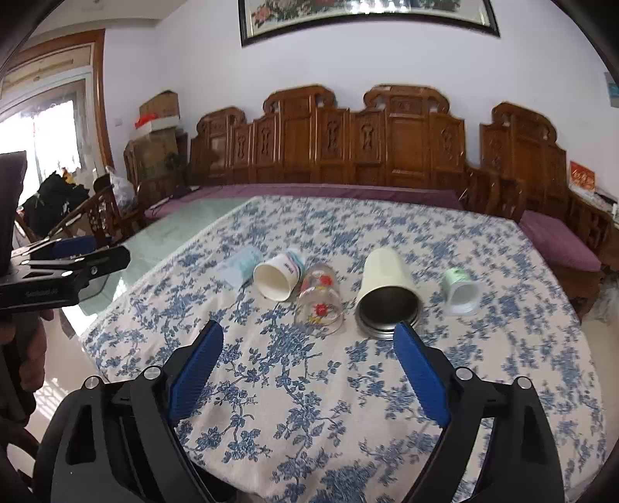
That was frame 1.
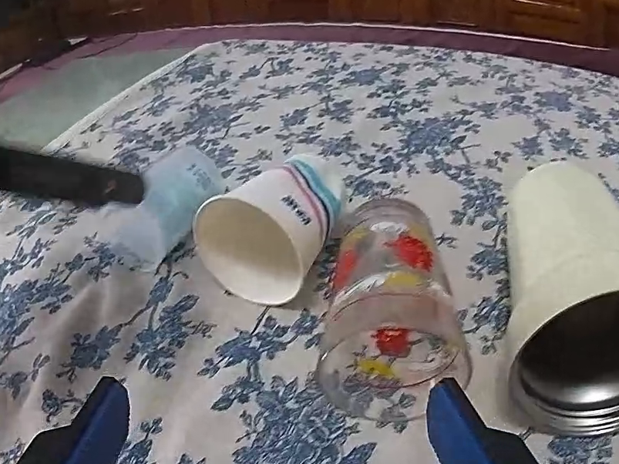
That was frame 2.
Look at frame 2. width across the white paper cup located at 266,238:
0.065 meters
